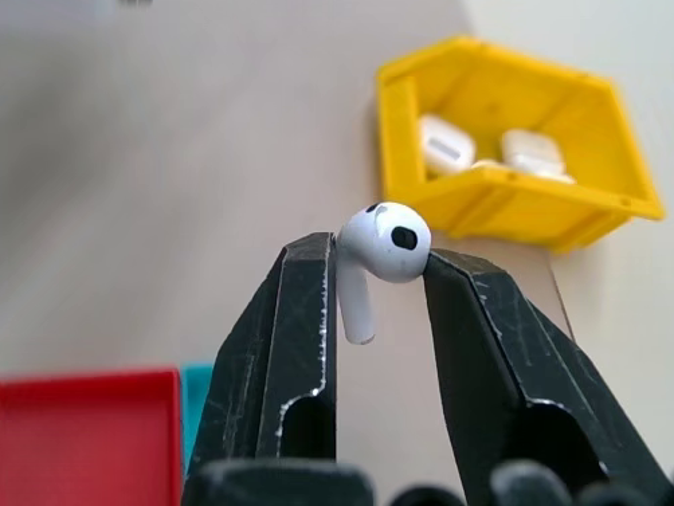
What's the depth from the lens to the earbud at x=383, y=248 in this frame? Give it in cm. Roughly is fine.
10 centimeters.

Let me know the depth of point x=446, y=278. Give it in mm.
84 millimeters.

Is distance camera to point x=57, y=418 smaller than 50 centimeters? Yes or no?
Yes.

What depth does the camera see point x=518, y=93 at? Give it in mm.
384 millimeters.

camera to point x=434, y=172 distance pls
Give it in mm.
362 millimeters.

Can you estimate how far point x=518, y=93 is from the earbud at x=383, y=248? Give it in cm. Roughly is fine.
33 centimeters.

